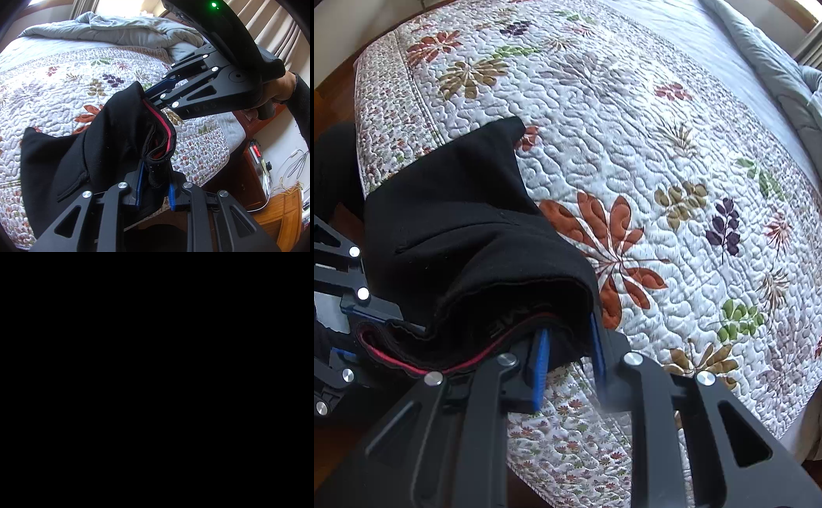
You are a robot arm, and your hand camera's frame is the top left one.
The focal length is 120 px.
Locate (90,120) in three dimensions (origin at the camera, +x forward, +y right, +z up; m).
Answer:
(0.259, -0.157, 0.028)

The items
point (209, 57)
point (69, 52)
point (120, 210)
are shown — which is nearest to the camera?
point (120, 210)

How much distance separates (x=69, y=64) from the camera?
35.0 centimetres

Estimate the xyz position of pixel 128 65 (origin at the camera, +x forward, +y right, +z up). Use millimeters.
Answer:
(482, -124, 311)

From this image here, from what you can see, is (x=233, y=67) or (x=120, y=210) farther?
(x=233, y=67)

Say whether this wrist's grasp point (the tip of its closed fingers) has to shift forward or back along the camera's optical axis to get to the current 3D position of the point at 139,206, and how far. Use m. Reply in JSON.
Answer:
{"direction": "back", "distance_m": 0.064}

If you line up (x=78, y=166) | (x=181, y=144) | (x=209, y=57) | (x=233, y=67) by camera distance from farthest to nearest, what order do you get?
(x=181, y=144) > (x=78, y=166) > (x=209, y=57) > (x=233, y=67)

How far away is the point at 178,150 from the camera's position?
1.096ft

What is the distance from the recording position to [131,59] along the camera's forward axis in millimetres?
526

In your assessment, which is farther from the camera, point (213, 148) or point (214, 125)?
point (214, 125)

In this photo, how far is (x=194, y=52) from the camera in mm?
139

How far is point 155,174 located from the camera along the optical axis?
0.090m

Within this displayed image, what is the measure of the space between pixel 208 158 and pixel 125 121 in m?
0.343

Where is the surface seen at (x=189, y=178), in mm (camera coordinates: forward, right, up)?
(300, 95, -129)

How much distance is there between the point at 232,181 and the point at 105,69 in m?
1.043

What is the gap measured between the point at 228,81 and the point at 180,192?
0.314 ft

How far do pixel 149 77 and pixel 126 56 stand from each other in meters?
0.214

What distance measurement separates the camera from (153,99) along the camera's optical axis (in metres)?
0.145

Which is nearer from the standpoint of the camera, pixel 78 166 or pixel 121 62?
pixel 78 166

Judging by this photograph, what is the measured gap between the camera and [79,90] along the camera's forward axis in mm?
292

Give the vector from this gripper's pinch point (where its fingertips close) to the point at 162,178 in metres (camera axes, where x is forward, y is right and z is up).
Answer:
(-0.037, 0.007, -0.004)

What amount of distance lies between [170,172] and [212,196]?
4.1 cm

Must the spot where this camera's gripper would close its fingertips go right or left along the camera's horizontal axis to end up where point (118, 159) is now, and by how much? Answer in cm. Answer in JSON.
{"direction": "left", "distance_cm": 4.4}

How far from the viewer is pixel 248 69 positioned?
0.066 metres

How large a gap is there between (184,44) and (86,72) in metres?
0.687

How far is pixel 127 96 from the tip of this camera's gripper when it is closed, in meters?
0.083

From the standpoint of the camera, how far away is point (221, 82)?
0.275 feet
